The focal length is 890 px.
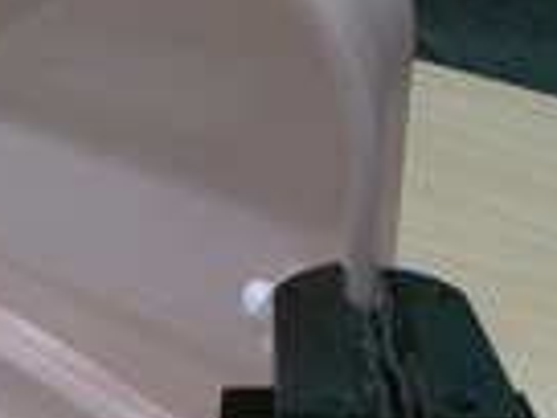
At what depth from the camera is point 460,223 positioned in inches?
17.56

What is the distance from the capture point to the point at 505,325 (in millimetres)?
398

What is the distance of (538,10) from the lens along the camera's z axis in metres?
1.811

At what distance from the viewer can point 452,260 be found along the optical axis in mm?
429

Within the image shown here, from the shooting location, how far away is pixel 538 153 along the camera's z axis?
48.4cm

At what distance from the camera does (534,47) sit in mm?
1718

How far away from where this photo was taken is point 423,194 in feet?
1.522

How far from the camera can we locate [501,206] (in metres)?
0.455
